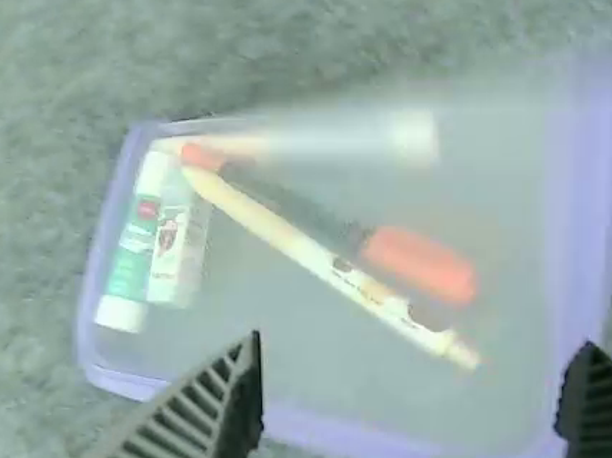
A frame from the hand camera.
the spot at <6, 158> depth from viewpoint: 10.5 inches
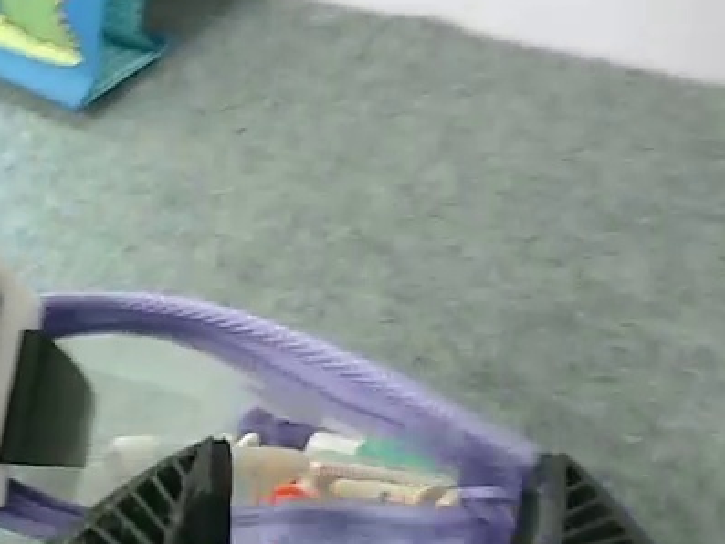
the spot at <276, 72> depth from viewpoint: 20.1 inches
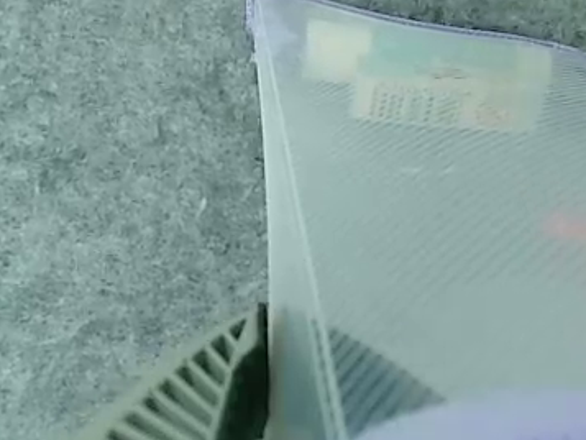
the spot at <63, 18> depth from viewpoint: 8.6 inches
